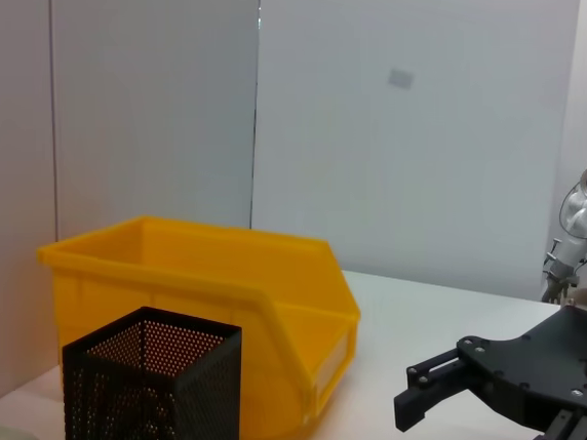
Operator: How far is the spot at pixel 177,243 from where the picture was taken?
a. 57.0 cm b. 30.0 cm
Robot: a. 57.0 cm
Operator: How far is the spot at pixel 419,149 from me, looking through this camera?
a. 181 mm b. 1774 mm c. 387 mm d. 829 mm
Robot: d. 829 mm
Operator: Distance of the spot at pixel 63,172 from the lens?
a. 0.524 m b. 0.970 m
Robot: a. 0.524 m
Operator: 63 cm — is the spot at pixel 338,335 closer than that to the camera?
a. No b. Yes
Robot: b. Yes
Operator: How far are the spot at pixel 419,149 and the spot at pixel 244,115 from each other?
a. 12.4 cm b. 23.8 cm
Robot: b. 23.8 cm
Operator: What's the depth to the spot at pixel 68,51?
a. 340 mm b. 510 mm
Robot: b. 510 mm
